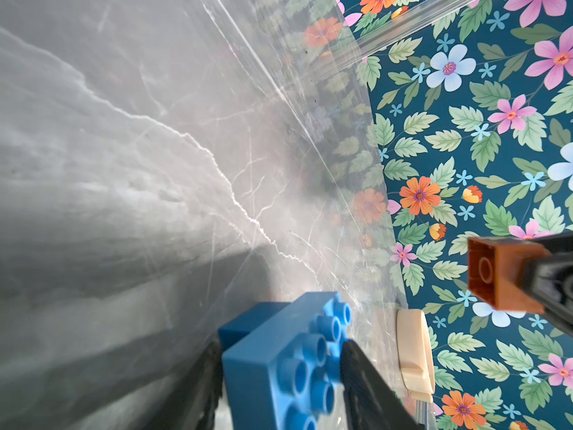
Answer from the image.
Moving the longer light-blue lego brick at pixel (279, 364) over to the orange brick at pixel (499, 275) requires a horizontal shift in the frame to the right.
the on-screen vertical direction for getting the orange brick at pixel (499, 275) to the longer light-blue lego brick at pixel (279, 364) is down
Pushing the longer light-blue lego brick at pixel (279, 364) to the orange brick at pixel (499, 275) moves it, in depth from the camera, farther
